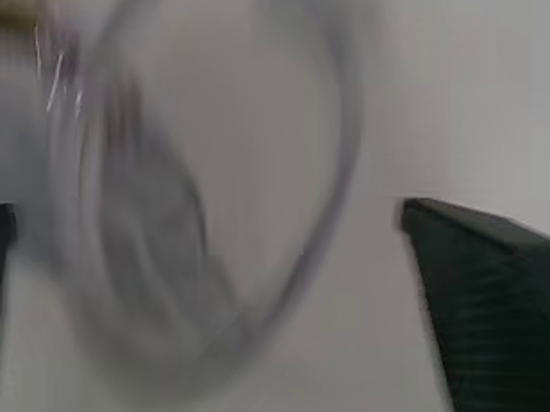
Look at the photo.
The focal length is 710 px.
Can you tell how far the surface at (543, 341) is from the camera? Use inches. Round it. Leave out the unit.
3
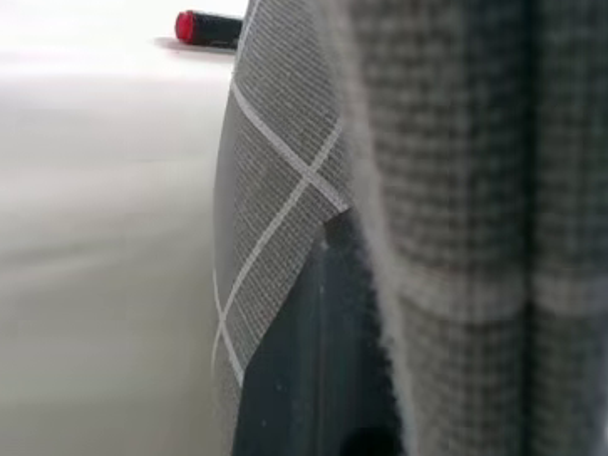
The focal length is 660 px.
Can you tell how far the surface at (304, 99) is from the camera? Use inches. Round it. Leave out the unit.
4
